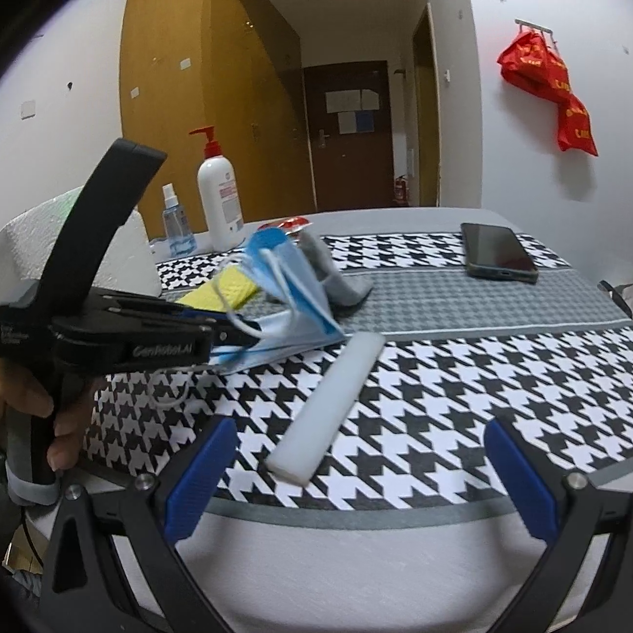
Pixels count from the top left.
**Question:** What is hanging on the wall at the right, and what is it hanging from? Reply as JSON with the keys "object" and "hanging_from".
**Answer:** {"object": "red bag", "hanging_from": "wall hook rack"}

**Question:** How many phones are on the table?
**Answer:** There is one phone on the table.

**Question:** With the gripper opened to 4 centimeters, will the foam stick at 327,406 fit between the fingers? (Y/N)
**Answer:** Y.

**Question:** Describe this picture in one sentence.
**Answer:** A hand-held black gripper holds a blue face mask over a table with a black-and-white houndstooth cloth, where a pale stick, a phone and some bottles also sit, with wooden cabinets and a dark door behind.

